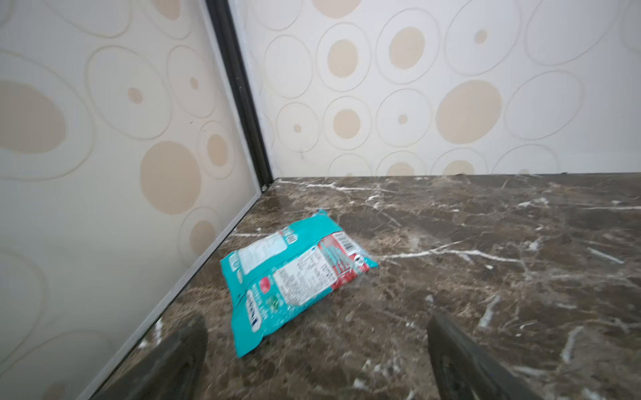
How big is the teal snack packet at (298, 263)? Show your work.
Real size: about 15.2 cm
Edges: (233, 306), (345, 233)
Size in the image = sqrt((345 - 233)^2 + (306 - 233)^2) = 134 px
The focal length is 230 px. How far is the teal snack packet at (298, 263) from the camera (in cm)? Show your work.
Depth = focal length * real size / size in the image = 230 * 15.2 / 134 = 26.1 cm
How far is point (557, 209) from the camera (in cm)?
31.0
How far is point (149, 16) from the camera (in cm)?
31.3
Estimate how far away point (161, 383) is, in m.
0.068
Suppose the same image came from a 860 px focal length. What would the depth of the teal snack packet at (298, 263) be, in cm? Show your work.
Depth = focal length * real size / size in the image = 860 * 15.2 / 134 = 97.6 cm
